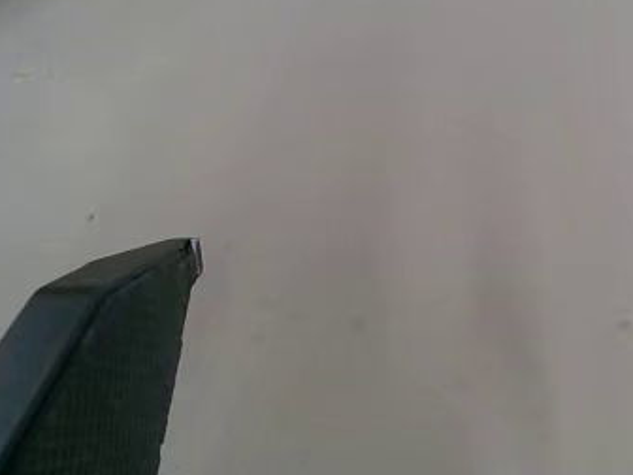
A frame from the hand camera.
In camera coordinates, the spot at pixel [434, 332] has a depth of 21cm.
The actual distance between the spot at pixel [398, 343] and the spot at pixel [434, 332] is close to 1cm.
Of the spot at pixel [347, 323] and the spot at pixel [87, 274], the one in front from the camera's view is the spot at pixel [87, 274].
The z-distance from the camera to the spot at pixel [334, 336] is 21cm.
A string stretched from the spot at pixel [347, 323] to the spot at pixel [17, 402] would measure 15cm.
